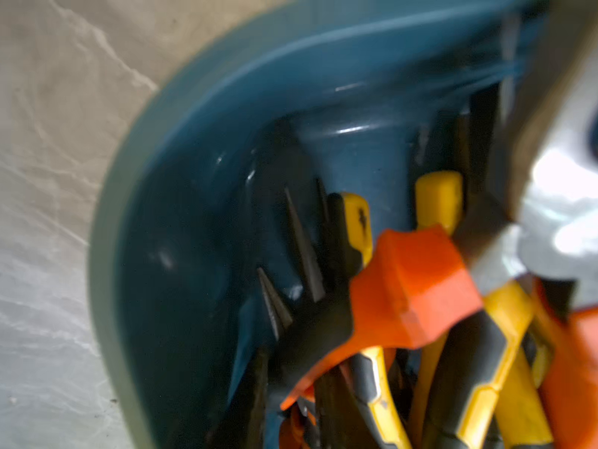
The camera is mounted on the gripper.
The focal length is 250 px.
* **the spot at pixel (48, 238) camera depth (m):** 0.104
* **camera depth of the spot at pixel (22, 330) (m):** 0.116
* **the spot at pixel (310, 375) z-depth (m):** 0.079
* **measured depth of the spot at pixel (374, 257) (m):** 0.063
